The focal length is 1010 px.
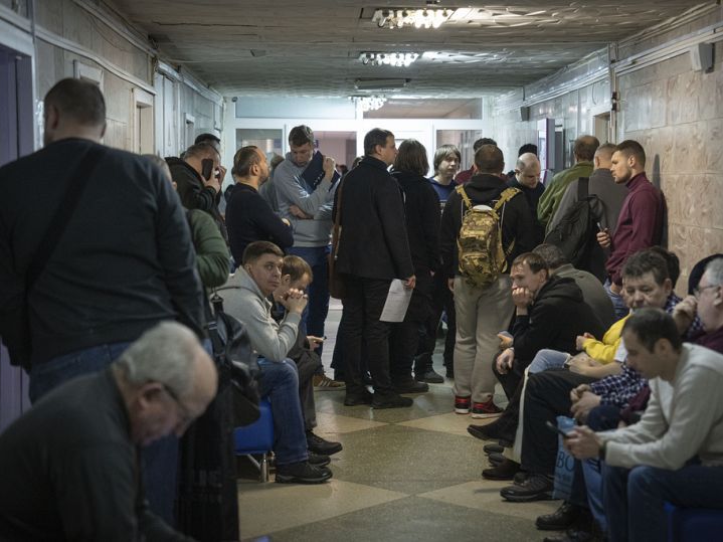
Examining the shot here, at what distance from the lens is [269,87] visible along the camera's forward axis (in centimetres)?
1277

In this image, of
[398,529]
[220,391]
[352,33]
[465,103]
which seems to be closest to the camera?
[220,391]

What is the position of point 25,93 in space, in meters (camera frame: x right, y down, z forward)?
(-1.43, -0.76, 4.35)

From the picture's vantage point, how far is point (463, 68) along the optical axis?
10.3 metres

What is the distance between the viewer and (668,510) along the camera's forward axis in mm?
3104

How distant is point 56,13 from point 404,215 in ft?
7.71

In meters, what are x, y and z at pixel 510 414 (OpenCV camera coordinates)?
(0.69, 0.67, 4.72)

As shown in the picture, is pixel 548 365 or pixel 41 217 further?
pixel 548 365

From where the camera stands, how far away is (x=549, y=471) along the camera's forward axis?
4346 millimetres

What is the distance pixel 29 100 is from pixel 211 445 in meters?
1.88

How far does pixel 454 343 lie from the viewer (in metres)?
7.24

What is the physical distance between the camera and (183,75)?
32.1 ft

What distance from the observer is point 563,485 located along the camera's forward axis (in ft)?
13.3

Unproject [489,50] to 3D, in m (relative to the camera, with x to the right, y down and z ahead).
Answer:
(1.09, -1.88, 8.64)

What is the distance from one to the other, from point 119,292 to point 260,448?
6.51ft

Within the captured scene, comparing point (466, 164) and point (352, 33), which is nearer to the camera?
point (352, 33)

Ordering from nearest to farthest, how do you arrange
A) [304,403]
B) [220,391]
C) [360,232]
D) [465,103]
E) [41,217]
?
[41,217] < [220,391] < [304,403] < [360,232] < [465,103]

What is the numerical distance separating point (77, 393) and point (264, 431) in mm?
2619

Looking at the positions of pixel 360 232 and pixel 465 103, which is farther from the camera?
pixel 465 103

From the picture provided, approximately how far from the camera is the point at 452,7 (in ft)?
20.6

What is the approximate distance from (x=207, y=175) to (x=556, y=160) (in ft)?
22.2

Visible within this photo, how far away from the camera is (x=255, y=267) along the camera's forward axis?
457 cm

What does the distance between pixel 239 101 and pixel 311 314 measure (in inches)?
369
